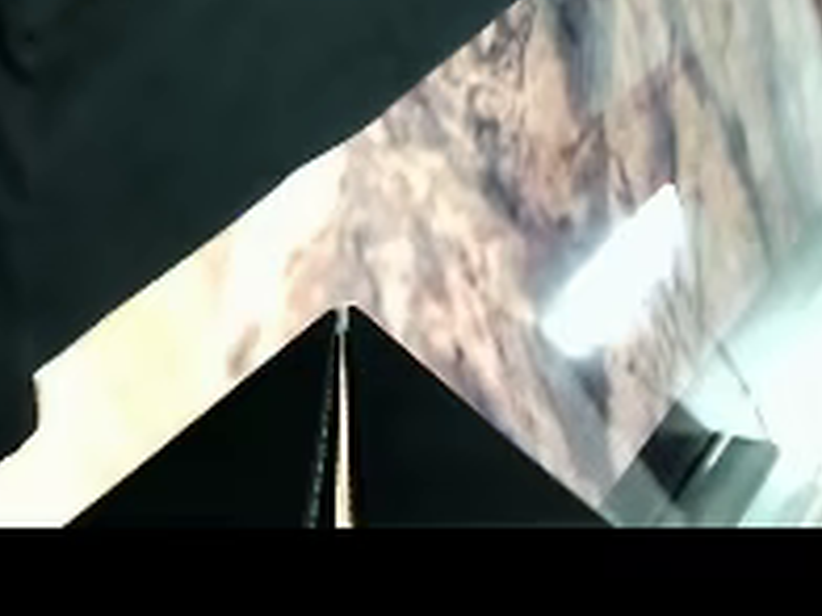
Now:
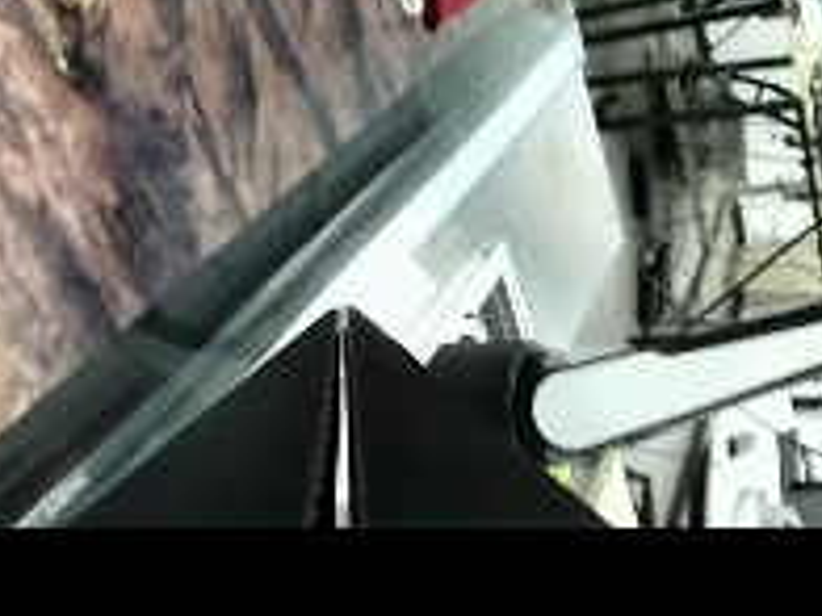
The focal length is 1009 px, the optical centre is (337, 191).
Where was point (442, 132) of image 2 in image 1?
out of view
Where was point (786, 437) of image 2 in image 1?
out of view
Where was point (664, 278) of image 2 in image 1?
out of view
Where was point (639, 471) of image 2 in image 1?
out of view
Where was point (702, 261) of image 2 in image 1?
out of view
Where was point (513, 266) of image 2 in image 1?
out of view
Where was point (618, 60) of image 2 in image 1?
out of view
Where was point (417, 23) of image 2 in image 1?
out of view
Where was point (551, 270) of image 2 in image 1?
out of view
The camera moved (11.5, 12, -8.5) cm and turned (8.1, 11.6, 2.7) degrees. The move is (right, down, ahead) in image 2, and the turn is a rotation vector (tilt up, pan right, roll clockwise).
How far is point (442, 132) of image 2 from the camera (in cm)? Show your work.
In image 1: out of view, so can't triangulate
Depth by eye ≈ 86.0 cm
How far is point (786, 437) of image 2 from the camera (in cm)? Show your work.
In image 1: out of view, so can't triangulate
Depth by eye ≈ 193.2 cm
